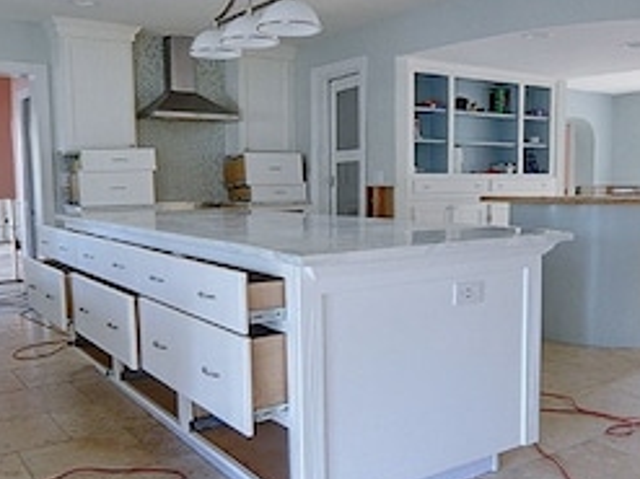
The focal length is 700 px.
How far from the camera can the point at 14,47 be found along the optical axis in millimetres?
5570

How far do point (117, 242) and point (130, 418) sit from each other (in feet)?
2.63

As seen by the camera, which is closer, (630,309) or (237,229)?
(237,229)

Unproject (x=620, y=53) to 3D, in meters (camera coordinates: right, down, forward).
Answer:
(2.25, -1.38, 5.15)

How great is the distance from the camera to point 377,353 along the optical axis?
2.08m

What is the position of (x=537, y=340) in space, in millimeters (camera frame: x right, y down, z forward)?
(784, 362, 2461)

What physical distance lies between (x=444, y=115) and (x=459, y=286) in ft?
13.1

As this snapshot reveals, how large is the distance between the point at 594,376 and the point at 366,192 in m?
2.68

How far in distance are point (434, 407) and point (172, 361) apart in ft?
2.99

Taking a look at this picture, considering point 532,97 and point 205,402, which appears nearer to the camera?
point 205,402

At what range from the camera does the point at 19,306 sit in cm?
597

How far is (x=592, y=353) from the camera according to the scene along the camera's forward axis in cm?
426

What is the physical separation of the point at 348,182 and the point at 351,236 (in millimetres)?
3922

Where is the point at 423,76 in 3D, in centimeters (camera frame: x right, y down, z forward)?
(87, -134, 579)

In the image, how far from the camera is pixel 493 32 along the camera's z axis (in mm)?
4620

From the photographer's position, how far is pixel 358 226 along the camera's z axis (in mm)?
2722

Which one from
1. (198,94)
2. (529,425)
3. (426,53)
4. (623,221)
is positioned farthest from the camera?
(198,94)

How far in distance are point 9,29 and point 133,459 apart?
13.3 ft

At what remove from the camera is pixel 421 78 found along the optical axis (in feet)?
19.0

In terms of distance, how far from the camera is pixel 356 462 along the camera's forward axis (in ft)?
6.84

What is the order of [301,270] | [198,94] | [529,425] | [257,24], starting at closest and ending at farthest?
[301,270]
[529,425]
[257,24]
[198,94]

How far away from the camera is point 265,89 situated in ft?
21.2

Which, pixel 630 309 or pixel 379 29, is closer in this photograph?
pixel 630 309
